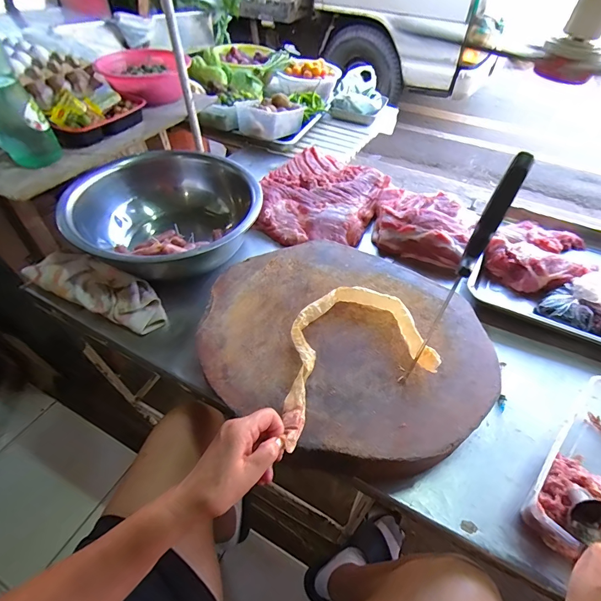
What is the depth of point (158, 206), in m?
0.671
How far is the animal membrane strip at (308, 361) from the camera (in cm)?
49.6
